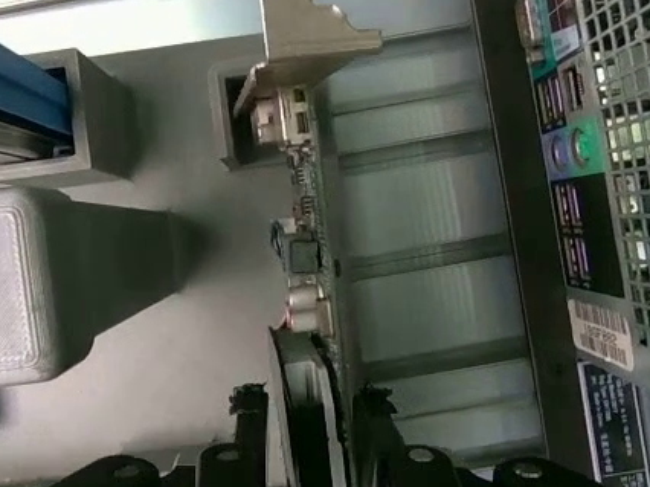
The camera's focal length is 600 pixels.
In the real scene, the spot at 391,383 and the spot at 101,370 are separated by 11.0 cm, point to point.
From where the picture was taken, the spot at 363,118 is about 22.7 cm away.
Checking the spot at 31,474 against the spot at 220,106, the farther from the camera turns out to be the spot at 31,474.
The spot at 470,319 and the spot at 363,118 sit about 8.6 cm from each other.
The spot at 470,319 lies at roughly 23.0 cm from the camera.
